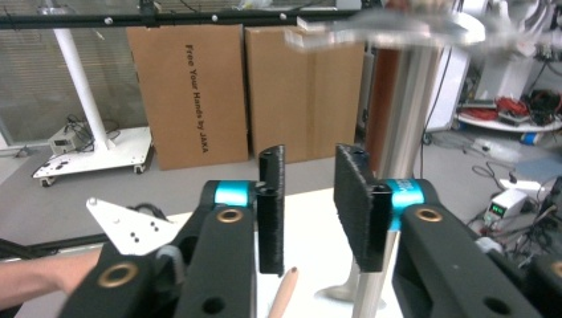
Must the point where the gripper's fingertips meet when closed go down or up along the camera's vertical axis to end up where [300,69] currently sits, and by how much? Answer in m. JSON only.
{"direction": "up", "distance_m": 0.561}

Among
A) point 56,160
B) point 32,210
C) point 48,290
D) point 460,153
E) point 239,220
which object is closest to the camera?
point 239,220

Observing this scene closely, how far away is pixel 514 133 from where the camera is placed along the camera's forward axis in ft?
8.106

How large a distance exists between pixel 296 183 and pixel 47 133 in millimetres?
2167

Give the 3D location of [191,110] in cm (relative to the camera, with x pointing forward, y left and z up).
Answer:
(187.0, 58.3, 30.7)

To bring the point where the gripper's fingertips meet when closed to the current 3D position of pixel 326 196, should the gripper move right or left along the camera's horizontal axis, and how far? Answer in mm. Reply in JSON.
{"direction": "right", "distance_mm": 95}

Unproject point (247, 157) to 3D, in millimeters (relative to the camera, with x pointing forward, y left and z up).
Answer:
(2130, 252, 6)

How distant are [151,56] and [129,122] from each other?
3.644 feet

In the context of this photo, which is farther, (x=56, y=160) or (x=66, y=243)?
(x=56, y=160)

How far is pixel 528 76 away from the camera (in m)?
2.486

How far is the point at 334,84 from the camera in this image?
193.8 cm

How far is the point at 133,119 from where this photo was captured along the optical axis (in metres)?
2.549

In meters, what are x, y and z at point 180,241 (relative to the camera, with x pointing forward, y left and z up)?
(0.071, 0.025, -0.021)

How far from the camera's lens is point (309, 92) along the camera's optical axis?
1.902 metres

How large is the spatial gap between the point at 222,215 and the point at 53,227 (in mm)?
1943

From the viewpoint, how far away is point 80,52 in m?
2.207

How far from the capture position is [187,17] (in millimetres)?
997

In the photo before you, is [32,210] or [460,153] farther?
[460,153]

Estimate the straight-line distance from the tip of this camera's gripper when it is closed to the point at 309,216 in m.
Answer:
0.508

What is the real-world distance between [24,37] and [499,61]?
3722 mm

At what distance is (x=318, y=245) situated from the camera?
0.532 m

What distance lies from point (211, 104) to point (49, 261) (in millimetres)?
1610

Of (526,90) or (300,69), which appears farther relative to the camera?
(526,90)

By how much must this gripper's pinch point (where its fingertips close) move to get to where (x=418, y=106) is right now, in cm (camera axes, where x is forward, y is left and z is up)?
(3.6, -6.2, 3.3)

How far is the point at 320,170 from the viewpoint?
202.1 centimetres

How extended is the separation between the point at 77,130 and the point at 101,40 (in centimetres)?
71.7

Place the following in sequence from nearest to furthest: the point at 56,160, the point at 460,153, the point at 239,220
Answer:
the point at 239,220 < the point at 56,160 < the point at 460,153
